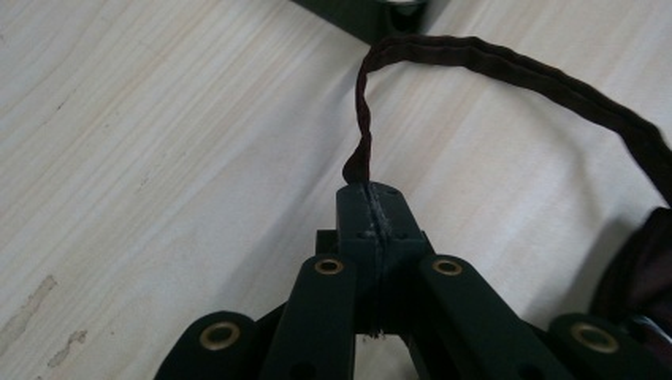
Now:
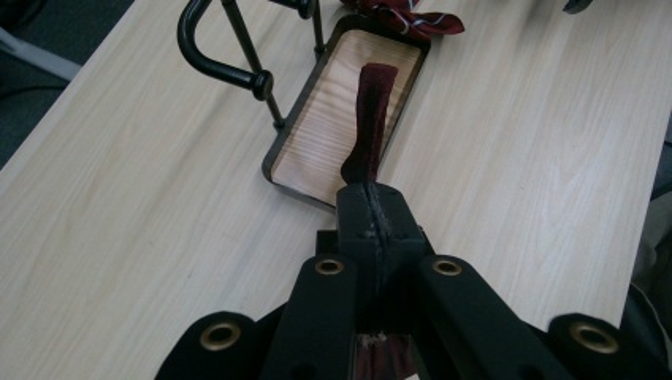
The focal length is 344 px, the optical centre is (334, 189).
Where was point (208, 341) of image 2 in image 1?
on the gripper
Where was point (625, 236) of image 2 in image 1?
out of view
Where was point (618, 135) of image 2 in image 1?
out of view
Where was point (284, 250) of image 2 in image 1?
[249, 91]
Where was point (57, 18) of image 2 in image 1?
out of view
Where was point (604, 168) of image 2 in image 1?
out of view
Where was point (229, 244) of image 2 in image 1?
[146, 63]
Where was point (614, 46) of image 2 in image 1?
out of view
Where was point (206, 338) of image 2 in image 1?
on the gripper
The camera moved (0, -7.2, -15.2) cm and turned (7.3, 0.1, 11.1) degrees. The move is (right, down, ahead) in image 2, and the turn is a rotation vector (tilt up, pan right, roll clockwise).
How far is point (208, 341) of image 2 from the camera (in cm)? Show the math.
Same point in image 1: it moves with the camera, so can't triangulate
Depth ≈ 5.7 cm
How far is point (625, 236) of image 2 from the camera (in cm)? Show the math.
Same point in image 1: out of view, so can't triangulate
Depth ≈ 28.9 cm
